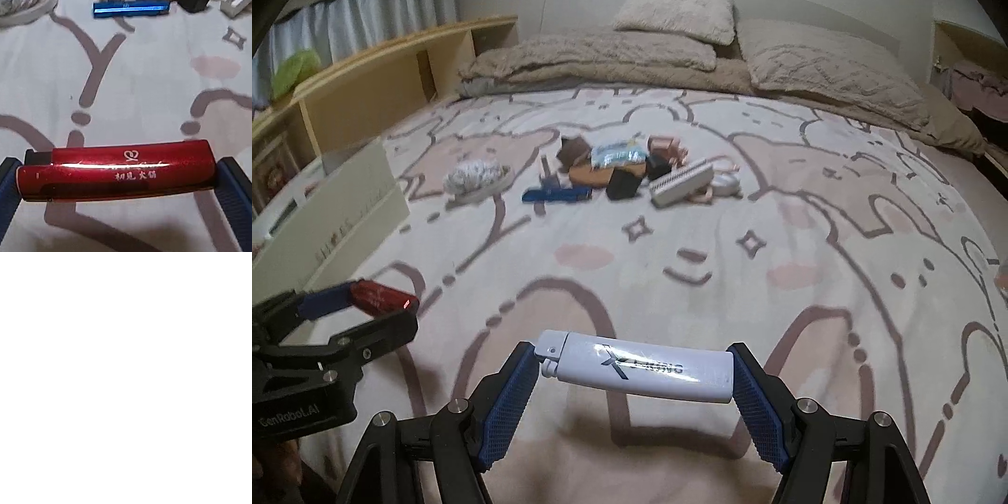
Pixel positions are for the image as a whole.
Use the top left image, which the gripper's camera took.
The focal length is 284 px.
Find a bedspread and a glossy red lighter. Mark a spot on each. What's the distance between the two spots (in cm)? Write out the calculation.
Bedspread: at (166, 65), depth ≈ 23.6 cm
Glossy red lighter: at (118, 170), depth ≈ 10.5 cm
Difference in the image plane ≈ 6.4 cm
Depth difference = 23.6 - 10.5 = 13.1 cm
Total distance = sqrt(difference in the image plane^2 + depth difference^2) = sqrt(6.4^2 + 13.1^2) = 14.6 cm
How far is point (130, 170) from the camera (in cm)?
10.5
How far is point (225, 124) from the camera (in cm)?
19.5
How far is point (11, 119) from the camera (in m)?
0.191
